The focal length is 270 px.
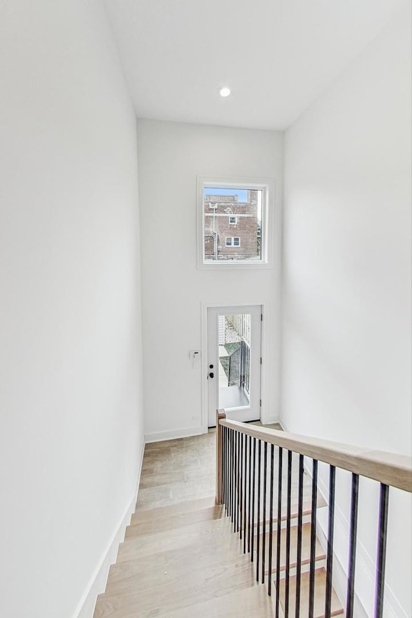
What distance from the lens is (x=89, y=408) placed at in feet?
4.82

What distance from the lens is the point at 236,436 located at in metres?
2.14

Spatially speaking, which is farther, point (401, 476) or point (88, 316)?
point (88, 316)

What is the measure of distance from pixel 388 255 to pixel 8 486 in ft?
8.27

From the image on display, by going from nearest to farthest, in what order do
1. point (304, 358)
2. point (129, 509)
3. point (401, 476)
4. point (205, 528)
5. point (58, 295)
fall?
point (401, 476)
point (58, 295)
point (205, 528)
point (129, 509)
point (304, 358)

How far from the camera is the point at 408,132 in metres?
1.88

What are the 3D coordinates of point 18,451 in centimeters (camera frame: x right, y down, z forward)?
(-57, 44, 83)

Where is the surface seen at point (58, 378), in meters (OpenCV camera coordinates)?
(-0.60, 0.29, 1.11)

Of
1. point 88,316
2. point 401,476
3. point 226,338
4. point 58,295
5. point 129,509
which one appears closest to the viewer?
point 401,476

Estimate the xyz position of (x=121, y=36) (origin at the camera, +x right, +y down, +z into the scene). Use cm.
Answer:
(-66, -214, 213)

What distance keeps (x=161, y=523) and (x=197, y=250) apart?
3.07m

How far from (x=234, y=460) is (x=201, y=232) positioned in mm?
2819

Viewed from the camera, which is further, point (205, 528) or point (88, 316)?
point (205, 528)

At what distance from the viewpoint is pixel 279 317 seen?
165 inches

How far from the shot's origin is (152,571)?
1651 millimetres

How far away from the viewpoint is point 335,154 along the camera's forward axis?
8.78ft

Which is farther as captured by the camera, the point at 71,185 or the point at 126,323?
the point at 126,323

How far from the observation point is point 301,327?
139 inches

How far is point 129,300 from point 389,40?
9.78ft

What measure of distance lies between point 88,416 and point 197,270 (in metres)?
2.71

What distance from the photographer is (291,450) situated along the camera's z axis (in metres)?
1.01

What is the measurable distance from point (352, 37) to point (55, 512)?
3.60m

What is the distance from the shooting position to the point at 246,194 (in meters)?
3.97
